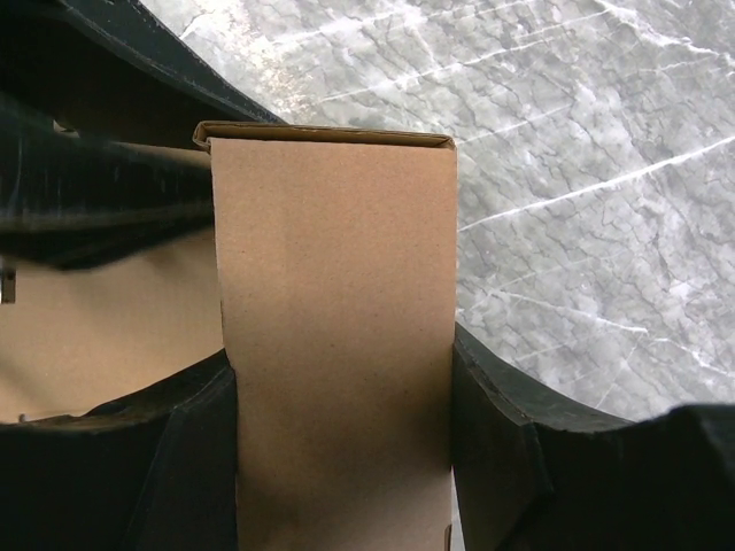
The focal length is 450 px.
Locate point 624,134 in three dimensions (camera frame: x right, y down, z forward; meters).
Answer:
(0.125, -0.070, 0.226)

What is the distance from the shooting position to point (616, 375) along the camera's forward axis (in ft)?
0.802

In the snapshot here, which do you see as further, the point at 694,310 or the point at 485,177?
the point at 694,310

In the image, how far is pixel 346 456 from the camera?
11.2 centimetres

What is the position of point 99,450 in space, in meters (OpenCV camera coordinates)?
(-0.031, 0.020, 0.051)

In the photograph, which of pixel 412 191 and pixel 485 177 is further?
pixel 485 177

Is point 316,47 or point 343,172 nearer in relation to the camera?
point 343,172

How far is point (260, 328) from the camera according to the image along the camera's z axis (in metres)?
0.100

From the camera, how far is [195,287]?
205mm

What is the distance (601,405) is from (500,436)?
20.6 cm

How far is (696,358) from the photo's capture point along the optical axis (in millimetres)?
251

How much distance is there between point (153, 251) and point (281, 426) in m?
0.130

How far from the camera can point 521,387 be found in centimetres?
8.8

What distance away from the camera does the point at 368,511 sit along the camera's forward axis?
11.6cm

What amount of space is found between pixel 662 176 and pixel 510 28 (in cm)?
10.9

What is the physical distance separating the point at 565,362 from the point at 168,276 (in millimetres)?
203

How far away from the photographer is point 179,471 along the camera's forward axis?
71mm

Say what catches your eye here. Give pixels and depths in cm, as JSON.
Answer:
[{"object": "box", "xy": [334, 254], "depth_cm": 10.4}]
